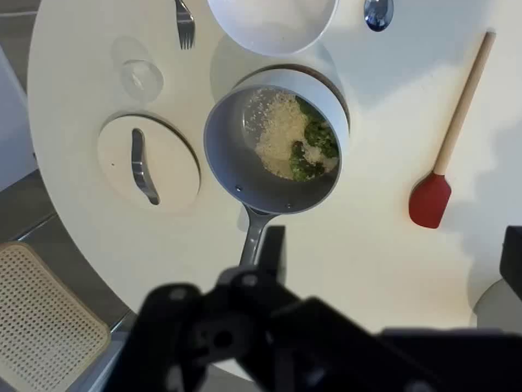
Q: the depth at the pale lid?
A. 72.8 centimeters
B. 25.6 centimeters
C. 43.2 centimeters
D. 15.2 centimeters
A: A.
Q: From this photo, how wide is the pale lid?
A. 4.5 centimeters
B. 9.5 centimeters
C. 20.1 centimeters
A: C.
Q: Tell me the distance from the viewpoint to the pot.
A. 52.9 centimeters
B. 32.5 centimeters
C. 139.9 centimeters
D. 86.0 centimeters
A: A.
